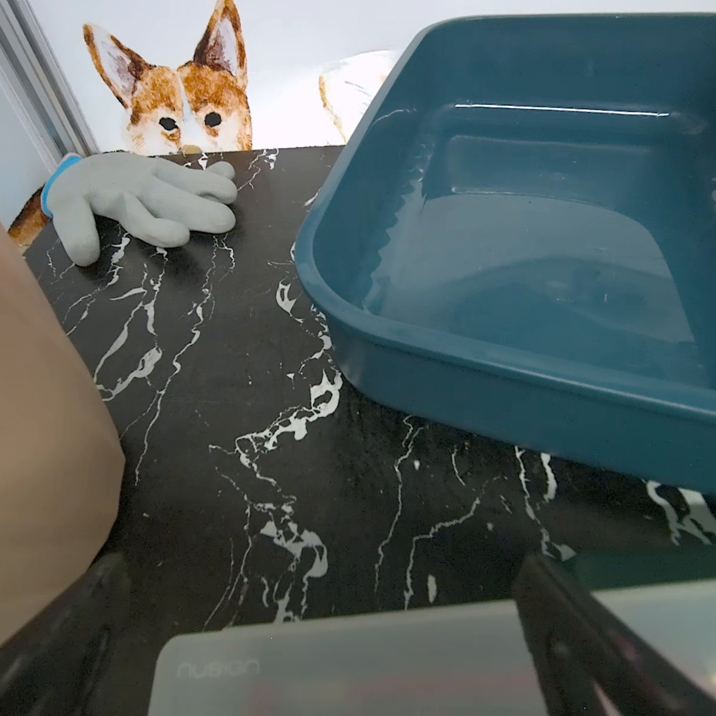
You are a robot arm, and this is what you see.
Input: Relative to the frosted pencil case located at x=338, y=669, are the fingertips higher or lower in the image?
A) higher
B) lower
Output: A) higher
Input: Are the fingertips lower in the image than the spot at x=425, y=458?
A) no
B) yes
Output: B) yes
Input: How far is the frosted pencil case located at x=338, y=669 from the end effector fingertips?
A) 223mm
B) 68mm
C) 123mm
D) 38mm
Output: D) 38mm
